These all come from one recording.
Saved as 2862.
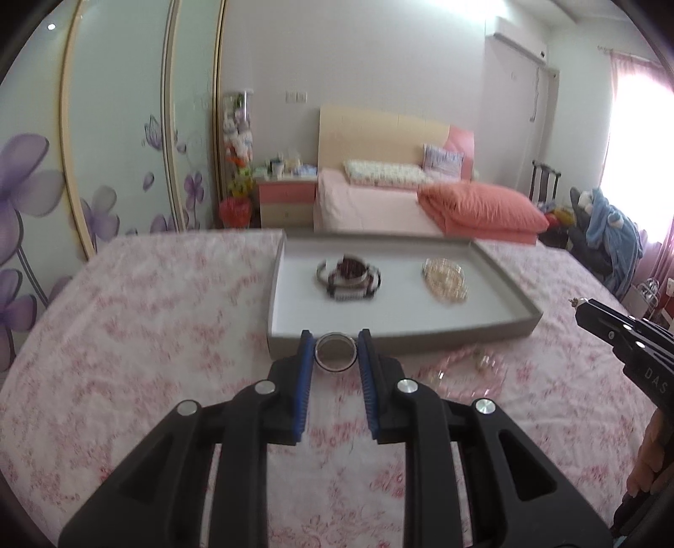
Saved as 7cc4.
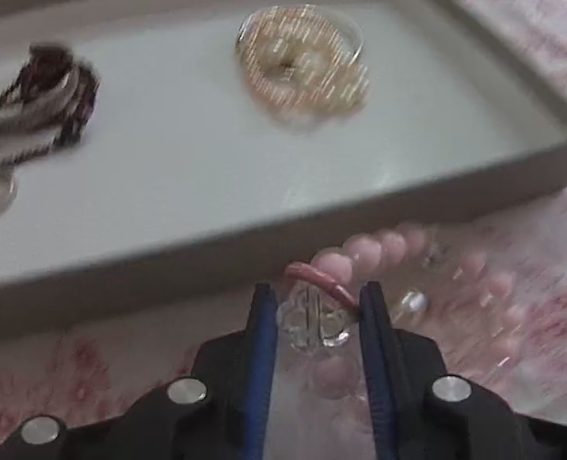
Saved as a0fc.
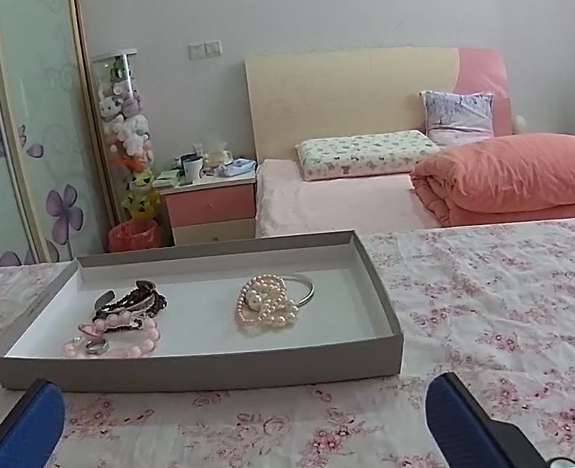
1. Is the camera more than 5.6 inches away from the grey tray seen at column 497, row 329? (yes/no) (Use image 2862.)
yes
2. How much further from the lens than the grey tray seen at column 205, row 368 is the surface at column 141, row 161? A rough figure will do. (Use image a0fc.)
Roughly 74 inches farther from the camera.
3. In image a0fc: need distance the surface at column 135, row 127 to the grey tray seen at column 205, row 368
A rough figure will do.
It comes to 81 inches.
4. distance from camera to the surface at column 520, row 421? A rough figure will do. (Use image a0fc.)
The camera is 9 inches from the surface at column 520, row 421.
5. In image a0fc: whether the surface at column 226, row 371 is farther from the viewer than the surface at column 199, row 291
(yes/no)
no
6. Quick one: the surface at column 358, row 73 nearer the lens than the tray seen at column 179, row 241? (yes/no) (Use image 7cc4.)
no
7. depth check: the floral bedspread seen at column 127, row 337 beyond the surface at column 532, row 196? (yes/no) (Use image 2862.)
no
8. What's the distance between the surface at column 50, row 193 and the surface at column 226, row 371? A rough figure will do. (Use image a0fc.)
It comes to 70 inches.
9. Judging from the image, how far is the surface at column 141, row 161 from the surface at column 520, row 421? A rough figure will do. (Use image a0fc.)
Best guess: 87 inches.
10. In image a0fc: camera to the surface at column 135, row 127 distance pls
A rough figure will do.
Roughly 83 inches.
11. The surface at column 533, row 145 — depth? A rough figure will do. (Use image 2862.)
That's 82 inches.
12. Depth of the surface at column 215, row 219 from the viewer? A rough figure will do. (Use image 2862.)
Its depth is about 81 inches.
